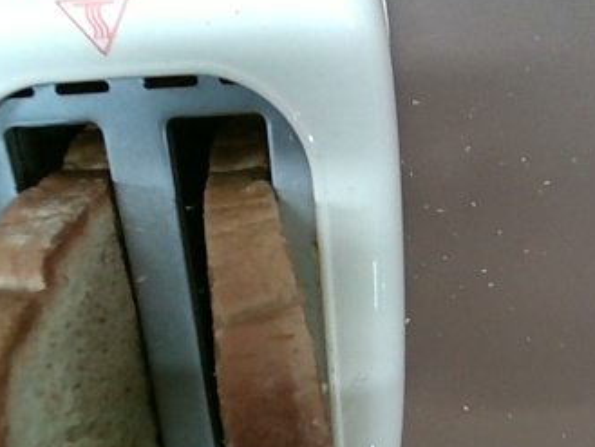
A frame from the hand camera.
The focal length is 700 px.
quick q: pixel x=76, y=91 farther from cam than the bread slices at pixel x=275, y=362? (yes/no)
Yes.
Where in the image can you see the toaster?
x=348, y=127
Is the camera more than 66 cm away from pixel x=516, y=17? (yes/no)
No.
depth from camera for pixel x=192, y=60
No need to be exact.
16 cm.
